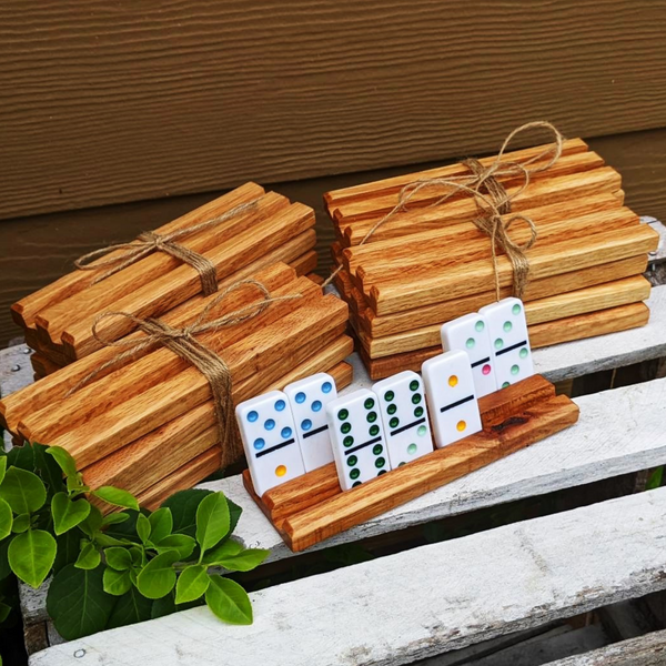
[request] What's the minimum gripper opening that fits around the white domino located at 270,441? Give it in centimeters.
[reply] It's about 2.8 cm across.
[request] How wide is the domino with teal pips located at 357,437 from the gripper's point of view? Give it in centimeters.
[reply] Close to 2.8 cm.
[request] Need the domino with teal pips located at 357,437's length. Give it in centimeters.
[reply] 4.8 cm, roughly.
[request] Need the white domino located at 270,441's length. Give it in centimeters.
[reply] 4.8 cm.
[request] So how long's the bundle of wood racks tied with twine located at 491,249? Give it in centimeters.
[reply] Somewhere around 19.0 cm.
